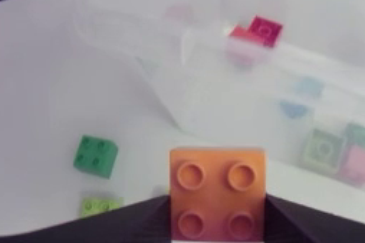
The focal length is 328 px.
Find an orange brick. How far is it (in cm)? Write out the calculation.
Pixel: (217, 199)
Edge pixels: (170, 195), (265, 195)
Apparent size = 265 - 170 = 95 px
Real size: about 3.0 cm
Distance = focal length * real size / apparent size = 328 * 3.0 / 95 = 10.4 cm
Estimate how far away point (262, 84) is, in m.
0.132
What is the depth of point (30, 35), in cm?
36.4
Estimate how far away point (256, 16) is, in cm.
32.9
